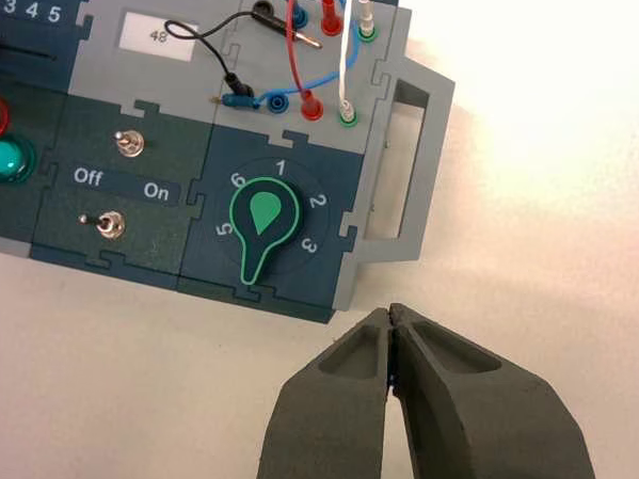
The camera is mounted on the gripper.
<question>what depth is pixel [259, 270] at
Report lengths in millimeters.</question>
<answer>The camera is 272 mm from pixel [259, 270].</answer>
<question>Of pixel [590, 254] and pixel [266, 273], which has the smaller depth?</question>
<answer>pixel [266, 273]</answer>
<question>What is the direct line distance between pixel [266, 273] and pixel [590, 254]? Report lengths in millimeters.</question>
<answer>Around 257 mm, point to point.</answer>
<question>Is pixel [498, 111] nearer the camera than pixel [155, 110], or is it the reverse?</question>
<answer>Pixel [155, 110] is nearer the lens.</answer>
